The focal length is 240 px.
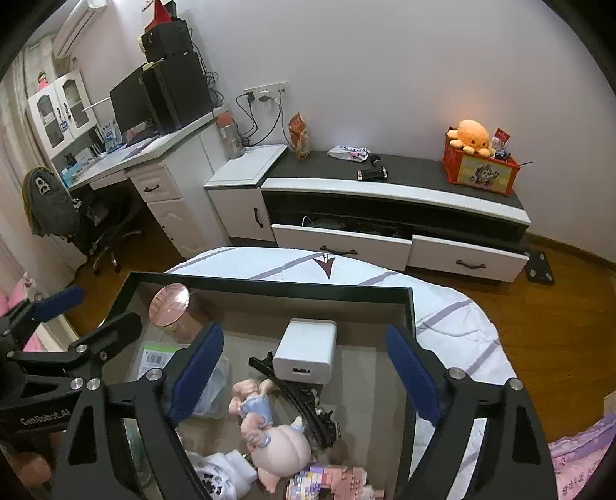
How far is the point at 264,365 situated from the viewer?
169 mm

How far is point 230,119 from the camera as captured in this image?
3.274 ft

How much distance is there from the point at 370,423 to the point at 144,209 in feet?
8.101

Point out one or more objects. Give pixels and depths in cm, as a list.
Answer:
- white charger (305,350): 15.6 cm

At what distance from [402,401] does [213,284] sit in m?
0.183

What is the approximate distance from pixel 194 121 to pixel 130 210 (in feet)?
3.579

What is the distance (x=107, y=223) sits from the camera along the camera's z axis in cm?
128.9

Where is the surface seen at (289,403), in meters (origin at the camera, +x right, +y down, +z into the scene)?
(-0.011, 0.110, 0.164)

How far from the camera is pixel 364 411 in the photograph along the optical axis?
0.152 meters

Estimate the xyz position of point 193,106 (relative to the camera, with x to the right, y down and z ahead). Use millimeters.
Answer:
(-529, -753, 864)

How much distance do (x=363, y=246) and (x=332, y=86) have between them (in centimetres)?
74.4

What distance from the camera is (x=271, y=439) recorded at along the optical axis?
0.375 feet

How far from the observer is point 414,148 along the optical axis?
953 mm

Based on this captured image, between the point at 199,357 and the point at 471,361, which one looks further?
the point at 471,361

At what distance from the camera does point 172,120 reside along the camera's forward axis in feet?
2.658

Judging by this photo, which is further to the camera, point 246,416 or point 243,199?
point 243,199

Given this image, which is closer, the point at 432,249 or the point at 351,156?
the point at 432,249

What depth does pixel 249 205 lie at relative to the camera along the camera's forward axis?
41.44 inches
